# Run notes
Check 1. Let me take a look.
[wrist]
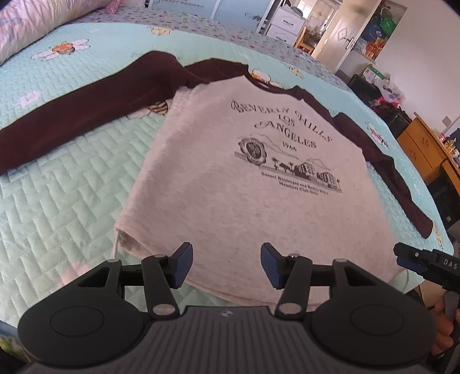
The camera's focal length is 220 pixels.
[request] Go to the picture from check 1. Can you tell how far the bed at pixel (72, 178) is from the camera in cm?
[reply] 18.9
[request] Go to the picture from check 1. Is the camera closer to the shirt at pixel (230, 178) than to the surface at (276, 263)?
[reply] No.
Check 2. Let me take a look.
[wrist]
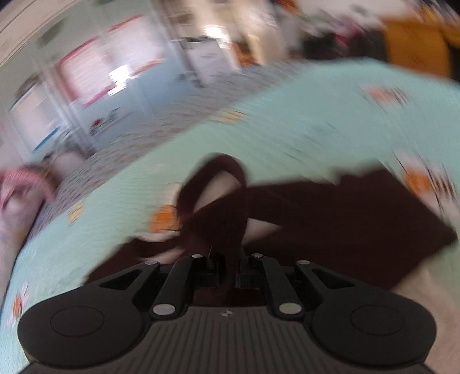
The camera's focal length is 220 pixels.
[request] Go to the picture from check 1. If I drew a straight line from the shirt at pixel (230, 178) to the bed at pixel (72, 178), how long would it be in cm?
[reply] 18.4
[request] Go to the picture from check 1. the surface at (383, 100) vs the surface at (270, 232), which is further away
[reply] surface at (383, 100)
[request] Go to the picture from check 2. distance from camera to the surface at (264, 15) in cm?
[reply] 207.3
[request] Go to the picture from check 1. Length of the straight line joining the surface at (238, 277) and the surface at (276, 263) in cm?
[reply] 9.6
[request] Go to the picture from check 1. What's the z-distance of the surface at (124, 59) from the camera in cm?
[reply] 37.9
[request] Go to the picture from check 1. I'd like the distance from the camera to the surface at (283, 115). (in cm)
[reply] 39.6
